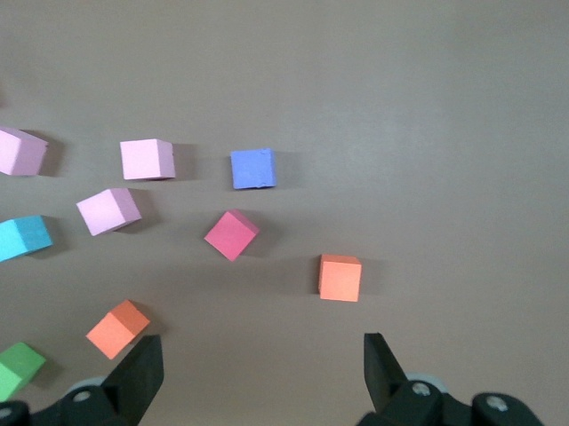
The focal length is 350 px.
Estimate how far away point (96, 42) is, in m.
0.581
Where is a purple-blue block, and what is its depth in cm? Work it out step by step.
Position in the image: (253, 164)
Edges: (232, 170), (274, 167)
Span in pixels = sqrt((274 - 232)**2 + (170 - 167)**2) = 42 px
Physical span ~ 6.6 cm
Depth = focal length * physical span / span in pixels = 350 * 6.6 / 42 = 55.0 cm
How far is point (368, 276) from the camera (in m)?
0.603
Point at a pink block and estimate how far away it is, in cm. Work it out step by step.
Position in the image: (232, 234)
Edges: (218, 222), (246, 246)
Span in pixels = sqrt((246 - 218)**2 + (246 - 222)**2) = 37 px
Physical span ~ 5.9 cm
Depth = focal length * physical span / span in pixels = 350 * 5.9 / 37 = 55.8 cm
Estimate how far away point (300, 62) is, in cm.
57.2
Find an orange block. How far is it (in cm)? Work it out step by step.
Position in the image: (340, 271)
Edges: (320, 276), (360, 279)
Span in pixels = sqrt((360 - 320)**2 + (279 - 276)**2) = 40 px
Physical span ~ 6.3 cm
Depth = focal length * physical span / span in pixels = 350 * 6.3 / 40 = 55.1 cm
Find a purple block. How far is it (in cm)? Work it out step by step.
Position in the image: (22, 150)
Edges: (24, 132), (24, 175)
Span in pixels = 175 - 132 = 43 px
Physical span ~ 7.2 cm
Depth = focal length * physical span / span in pixels = 350 * 7.2 / 43 = 58.6 cm
